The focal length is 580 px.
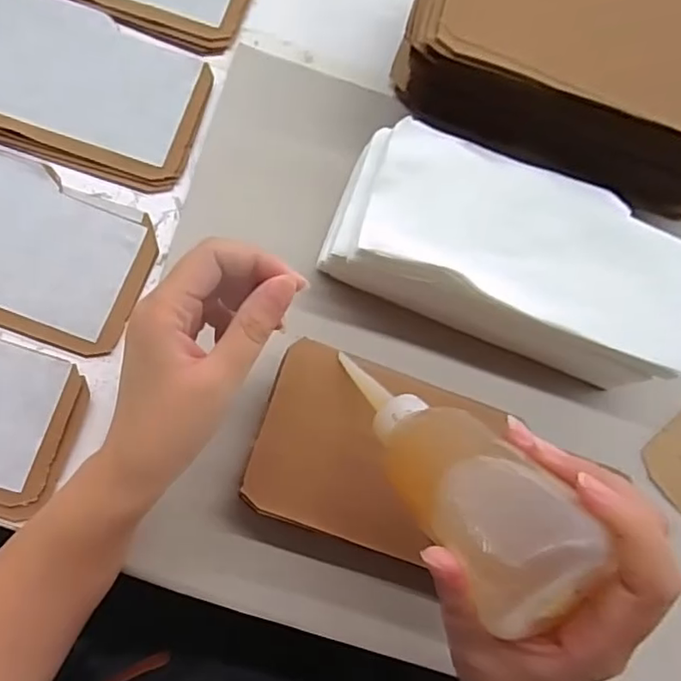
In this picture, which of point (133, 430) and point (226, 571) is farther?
point (226, 571)

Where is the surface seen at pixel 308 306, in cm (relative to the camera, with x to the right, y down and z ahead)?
(-2.5, -2.1, 40.4)

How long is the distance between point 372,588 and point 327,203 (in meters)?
0.253

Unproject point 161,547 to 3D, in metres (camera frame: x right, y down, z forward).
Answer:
(-0.106, 0.123, 0.319)

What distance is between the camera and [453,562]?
0.234 m

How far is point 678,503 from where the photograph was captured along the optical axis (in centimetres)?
41.5

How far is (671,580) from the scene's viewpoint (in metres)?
0.220

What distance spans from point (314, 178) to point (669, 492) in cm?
31.5

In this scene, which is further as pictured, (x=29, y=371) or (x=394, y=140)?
(x=394, y=140)

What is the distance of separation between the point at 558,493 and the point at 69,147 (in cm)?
35.3

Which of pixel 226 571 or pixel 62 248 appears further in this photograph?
pixel 62 248

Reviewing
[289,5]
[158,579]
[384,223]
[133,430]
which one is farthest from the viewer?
[289,5]

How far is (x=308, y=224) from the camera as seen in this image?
0.408m

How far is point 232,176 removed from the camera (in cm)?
40.7

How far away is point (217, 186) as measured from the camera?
40.2 centimetres

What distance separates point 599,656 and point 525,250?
0.225 m

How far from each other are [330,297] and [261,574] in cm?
18.7

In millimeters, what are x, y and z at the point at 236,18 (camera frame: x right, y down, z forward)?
(-77, -221, 435)

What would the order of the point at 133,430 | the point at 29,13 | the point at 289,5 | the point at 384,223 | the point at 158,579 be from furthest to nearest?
the point at 289,5 → the point at 29,13 → the point at 384,223 → the point at 158,579 → the point at 133,430

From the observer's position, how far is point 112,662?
41.2cm

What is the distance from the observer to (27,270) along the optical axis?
1.156 feet

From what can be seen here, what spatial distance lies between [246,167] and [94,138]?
0.337 ft

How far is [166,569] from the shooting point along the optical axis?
316 mm
